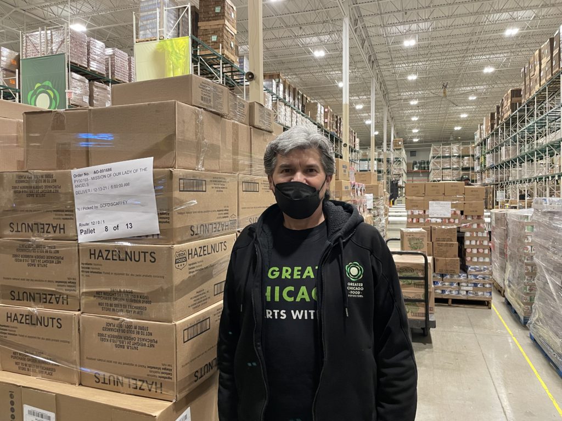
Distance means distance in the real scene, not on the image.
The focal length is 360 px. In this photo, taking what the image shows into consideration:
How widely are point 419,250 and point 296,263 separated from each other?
16.9 feet

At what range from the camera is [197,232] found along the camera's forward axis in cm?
169

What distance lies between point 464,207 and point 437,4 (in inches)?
302

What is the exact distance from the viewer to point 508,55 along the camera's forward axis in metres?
14.8

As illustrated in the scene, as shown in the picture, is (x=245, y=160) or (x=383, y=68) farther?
(x=383, y=68)

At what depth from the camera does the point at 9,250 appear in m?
1.78

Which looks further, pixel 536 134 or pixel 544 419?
pixel 536 134

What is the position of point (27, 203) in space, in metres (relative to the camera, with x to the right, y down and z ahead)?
(-1.21, -0.03, 1.75)

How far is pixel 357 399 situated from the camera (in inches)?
51.6

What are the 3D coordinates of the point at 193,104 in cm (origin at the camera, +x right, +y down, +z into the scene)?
(-40, -49, 168)

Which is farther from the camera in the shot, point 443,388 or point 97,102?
point 97,102

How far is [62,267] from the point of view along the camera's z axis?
5.55ft

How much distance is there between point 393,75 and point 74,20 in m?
13.3

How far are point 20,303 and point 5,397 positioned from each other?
0.43 m

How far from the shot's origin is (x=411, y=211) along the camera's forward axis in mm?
7039

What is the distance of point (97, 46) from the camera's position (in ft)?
20.3

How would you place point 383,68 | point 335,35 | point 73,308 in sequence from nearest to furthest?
point 73,308 < point 335,35 < point 383,68

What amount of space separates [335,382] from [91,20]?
14772 millimetres

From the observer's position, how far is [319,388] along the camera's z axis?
127cm

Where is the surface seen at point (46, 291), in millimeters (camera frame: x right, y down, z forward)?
(-1104, 384, 1721)

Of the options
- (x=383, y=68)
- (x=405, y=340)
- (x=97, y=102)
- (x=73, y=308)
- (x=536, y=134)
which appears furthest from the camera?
(x=383, y=68)

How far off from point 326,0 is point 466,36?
5.66 meters

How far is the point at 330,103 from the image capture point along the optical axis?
23.6 m
